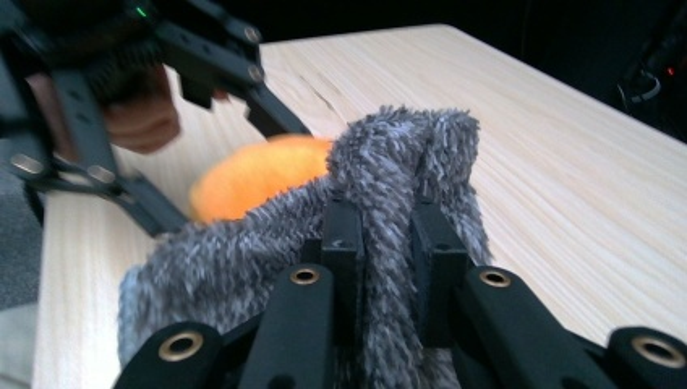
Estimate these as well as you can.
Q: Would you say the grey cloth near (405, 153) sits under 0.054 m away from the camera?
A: No.
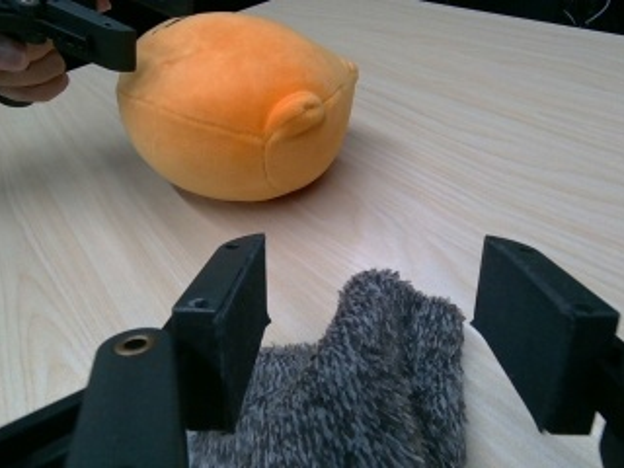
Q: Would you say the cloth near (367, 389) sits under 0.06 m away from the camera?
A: No.
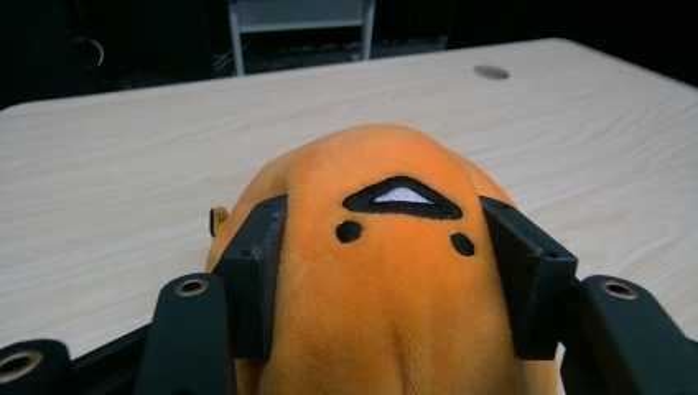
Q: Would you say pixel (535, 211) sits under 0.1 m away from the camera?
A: No.
